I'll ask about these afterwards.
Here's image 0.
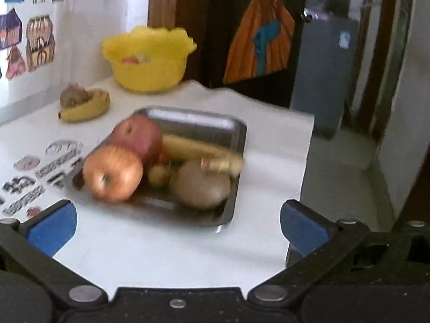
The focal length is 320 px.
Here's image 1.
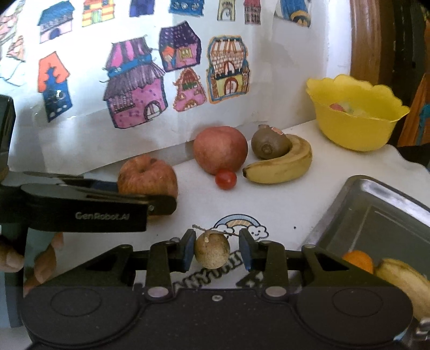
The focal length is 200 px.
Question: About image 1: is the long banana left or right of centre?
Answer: Right

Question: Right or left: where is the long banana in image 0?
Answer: Left

